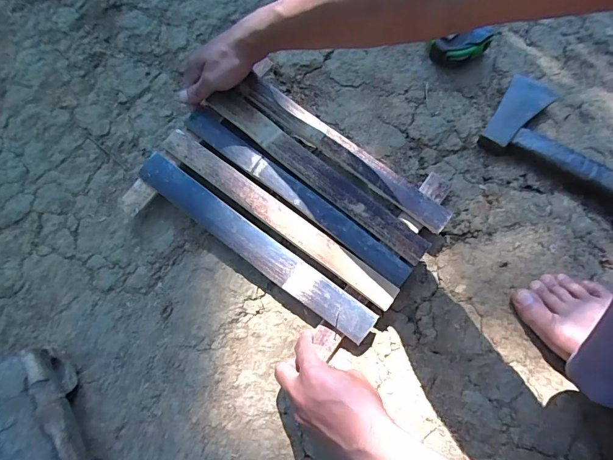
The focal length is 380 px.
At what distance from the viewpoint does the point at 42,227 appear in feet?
1.717

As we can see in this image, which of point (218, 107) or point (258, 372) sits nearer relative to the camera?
point (258, 372)

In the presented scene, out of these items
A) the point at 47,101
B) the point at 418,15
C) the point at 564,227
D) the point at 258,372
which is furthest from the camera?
the point at 47,101

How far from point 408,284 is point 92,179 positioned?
46.2cm

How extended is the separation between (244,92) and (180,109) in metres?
0.105

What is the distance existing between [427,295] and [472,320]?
6.2cm

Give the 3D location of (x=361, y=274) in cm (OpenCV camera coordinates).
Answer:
(6.7, 5.4, 46.9)

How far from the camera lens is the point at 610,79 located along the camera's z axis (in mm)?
593

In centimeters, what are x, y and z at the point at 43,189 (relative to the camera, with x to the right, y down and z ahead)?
(-37.0, -5.7, 54.0)

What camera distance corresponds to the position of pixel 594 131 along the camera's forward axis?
565mm

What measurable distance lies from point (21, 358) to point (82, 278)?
0.408ft

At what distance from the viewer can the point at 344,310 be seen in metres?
0.457

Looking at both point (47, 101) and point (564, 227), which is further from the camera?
point (47, 101)

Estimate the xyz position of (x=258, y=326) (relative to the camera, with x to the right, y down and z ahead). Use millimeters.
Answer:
(-60, 121, 478)

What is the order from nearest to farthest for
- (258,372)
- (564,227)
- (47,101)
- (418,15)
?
(418,15) → (258,372) → (564,227) → (47,101)

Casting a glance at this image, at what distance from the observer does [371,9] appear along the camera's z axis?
34.1 cm

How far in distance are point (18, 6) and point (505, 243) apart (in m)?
0.846

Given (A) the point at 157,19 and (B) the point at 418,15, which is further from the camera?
(A) the point at 157,19

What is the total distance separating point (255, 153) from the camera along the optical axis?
50.4 centimetres

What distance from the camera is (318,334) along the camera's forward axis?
468 mm

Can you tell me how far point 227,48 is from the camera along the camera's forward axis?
1.475ft

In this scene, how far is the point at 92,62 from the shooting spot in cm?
60.0

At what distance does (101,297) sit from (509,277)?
1.737 ft
